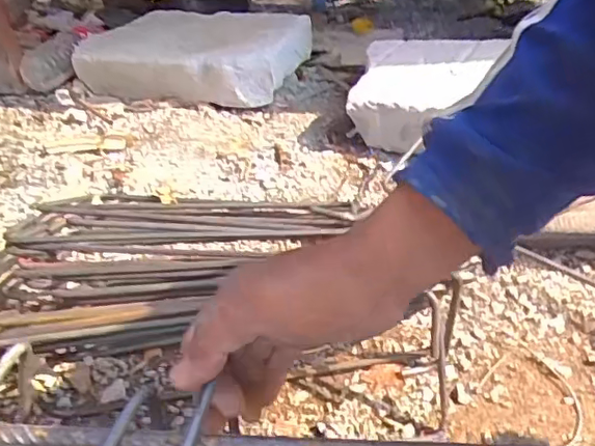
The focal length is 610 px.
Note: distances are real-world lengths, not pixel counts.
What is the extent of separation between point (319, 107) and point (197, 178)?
0.236 m

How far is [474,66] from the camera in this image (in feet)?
2.627

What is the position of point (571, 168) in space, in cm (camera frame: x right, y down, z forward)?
(13.5, -2.7, 29.9)

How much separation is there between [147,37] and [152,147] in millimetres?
247

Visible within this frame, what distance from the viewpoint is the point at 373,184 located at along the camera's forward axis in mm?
750

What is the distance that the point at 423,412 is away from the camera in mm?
506

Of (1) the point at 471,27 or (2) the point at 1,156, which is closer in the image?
(2) the point at 1,156

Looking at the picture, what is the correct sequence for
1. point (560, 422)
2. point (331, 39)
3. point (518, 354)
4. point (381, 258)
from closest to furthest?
point (381, 258), point (560, 422), point (518, 354), point (331, 39)

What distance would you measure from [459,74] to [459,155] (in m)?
0.545

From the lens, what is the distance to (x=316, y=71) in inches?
39.64

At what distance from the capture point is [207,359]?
285 millimetres

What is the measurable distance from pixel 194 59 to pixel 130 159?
0.588 ft

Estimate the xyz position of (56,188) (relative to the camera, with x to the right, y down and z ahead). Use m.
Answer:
(-0.303, -0.044, 0.765)

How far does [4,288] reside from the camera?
642mm

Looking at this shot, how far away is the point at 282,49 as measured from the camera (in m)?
0.923

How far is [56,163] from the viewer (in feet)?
2.599

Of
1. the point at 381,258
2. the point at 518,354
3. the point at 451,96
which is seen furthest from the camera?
the point at 451,96

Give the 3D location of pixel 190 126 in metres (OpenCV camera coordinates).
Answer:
(-0.151, -0.137, 0.859)

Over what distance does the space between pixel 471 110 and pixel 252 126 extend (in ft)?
1.969

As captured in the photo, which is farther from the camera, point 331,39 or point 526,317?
point 331,39

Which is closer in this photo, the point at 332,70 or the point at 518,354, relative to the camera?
the point at 518,354

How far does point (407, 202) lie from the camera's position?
0.289 meters

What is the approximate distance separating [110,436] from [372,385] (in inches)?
11.81
